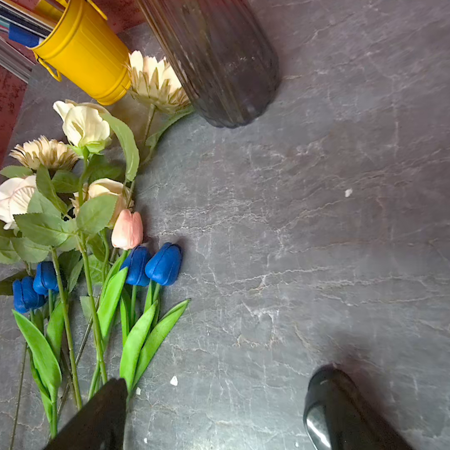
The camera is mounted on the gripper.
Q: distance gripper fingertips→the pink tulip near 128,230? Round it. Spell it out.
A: Twenty-six centimetres
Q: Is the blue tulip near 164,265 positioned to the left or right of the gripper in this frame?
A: Left
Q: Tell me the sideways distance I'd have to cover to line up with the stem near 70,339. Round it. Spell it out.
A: Nineteen centimetres left
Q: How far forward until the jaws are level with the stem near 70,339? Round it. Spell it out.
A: Nineteen centimetres
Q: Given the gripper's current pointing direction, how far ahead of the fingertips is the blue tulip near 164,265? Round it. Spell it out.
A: Nineteen centimetres
